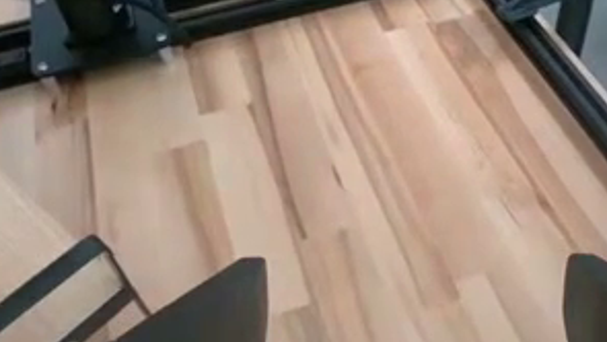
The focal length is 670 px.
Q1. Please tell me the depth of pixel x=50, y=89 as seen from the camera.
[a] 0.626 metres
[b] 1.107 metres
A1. a

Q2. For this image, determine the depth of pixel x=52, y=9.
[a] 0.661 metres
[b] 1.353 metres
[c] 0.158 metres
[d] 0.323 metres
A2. a

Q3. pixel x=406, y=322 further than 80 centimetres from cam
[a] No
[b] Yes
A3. a

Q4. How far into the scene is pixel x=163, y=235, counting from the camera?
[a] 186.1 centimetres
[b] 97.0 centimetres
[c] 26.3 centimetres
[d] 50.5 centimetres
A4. d

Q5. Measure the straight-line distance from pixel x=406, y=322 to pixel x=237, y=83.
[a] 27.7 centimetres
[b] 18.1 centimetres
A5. a

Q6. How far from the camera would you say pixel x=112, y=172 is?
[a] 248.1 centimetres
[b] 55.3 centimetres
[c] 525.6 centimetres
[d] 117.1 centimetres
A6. b

